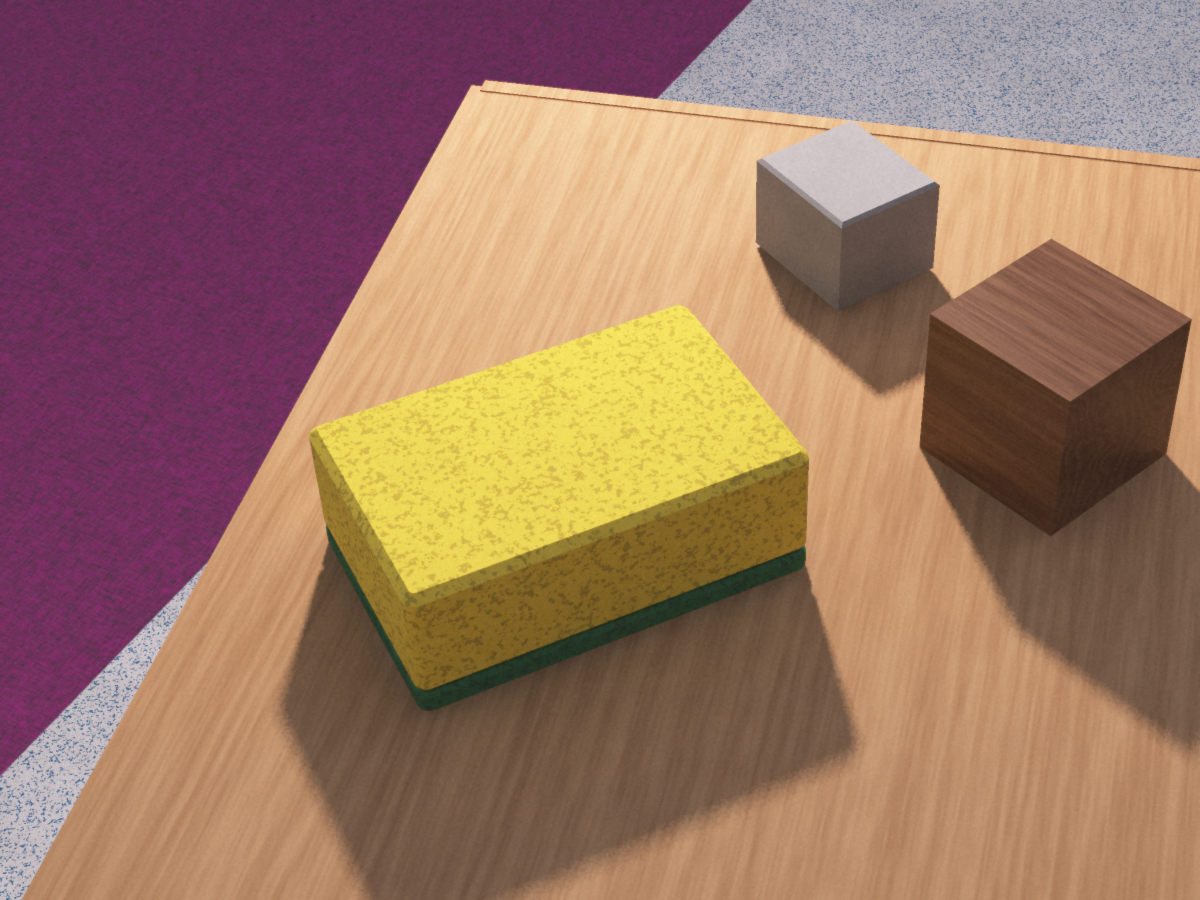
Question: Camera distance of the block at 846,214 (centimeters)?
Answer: About 52.8 centimeters from the camera.

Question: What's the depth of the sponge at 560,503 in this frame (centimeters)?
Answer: The sponge at 560,503 sits about 44.6 centimeters away.

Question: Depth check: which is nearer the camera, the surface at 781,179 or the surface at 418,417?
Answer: The surface at 418,417, by the look of it.

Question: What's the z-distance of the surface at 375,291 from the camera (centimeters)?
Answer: Depth: 56.0 centimeters.

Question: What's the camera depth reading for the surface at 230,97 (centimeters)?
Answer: Its depth is about 287.1 centimeters.

